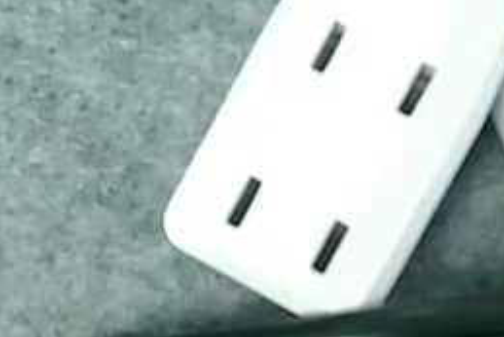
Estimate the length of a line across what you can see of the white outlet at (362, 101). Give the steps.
Actual size ≈ 2.9 cm
Edges: (255, 41), (463, 157)
Apparent size = √((463 − 255)² + (157 − 41)²) = 238 px
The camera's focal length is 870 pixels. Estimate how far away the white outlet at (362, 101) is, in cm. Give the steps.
Distance from the camera = focal length × actual size / apparent size = 870 × 2.9 / 238 = 10.6 cm
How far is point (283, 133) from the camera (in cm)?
10.9
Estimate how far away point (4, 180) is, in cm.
13.7
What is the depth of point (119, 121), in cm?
13.4
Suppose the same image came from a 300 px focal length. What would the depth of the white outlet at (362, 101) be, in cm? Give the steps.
Distance from the camera = focal length × actual size / apparent size = 300 × 2.9 / 238 = 3.7 cm
